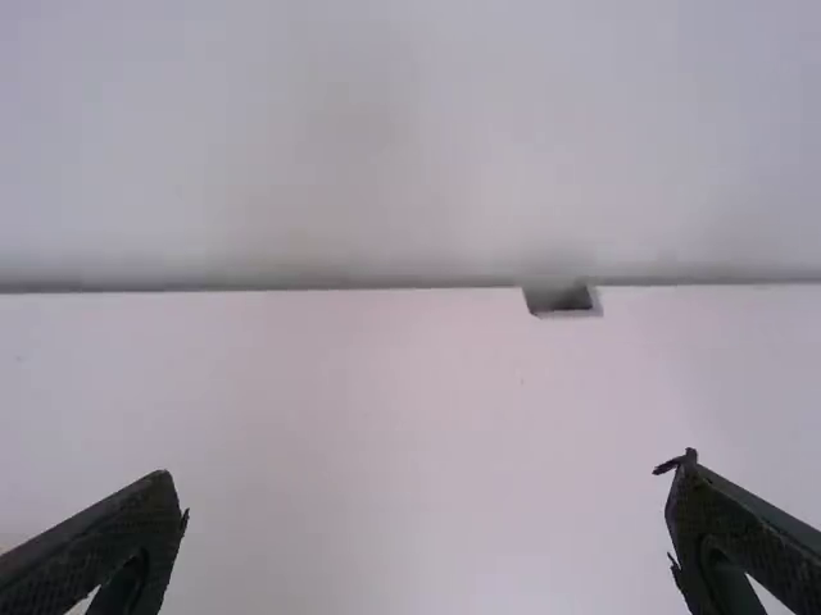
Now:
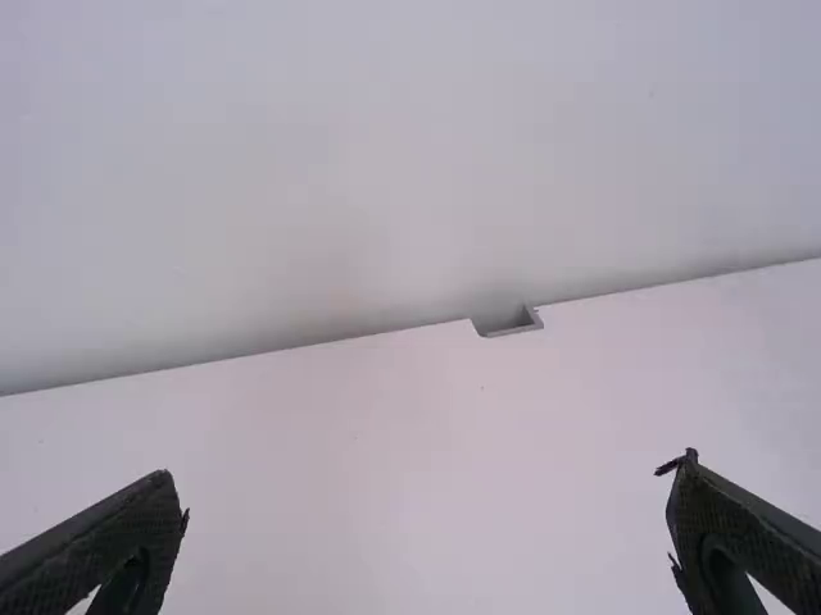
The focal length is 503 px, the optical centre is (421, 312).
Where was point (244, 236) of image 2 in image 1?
[280, 162]
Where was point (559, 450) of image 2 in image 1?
[591, 476]
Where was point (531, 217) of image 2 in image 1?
[627, 191]
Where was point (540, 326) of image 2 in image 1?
[597, 312]
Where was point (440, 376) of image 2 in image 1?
[478, 358]
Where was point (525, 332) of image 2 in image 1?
[579, 317]
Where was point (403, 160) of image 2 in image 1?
[495, 104]
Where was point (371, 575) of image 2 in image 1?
[373, 586]
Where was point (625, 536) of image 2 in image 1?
[640, 589]
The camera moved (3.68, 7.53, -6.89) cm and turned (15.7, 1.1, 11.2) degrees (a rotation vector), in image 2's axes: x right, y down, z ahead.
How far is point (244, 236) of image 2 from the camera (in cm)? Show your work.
Same point in image 1: (280, 162)
Lens distortion: small
With the camera's turn undone = (280, 162) rotated by (-15.7, -1.1, -11.2) degrees = (262, 333)
Shift in y = 333 - 236 = 97 px
Pixels from centre = 333 - 312 = 21 px
Depth = (focal length * move down - pixels from centre * move ahead) / shift = (503 * 7.53 - 21 * (-6.89)) / 97 = (3787.59 - (-144.69)) / 97 = 3932.28 / 97 = 40.5 cm
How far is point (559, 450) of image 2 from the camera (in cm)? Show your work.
Same point in image 1: (591, 476)
Lens distortion: small
With the camera's turn undone = (591, 476) rotated by (-15.7, -1.1, -11.2) degrees = (648, 602)
Shift in y = 602 - 450 = 152 px
Pixels from centre = 602 - 312 = 290 px
Depth = (focal length * move down - pixels from centre * move ahead) / shift = (503 * 7.53 - 290 * (-6.89)) / 152 = (3787.59 - (-1998.1)) / 152 = 5785.69 / 152 = 38.1 cm
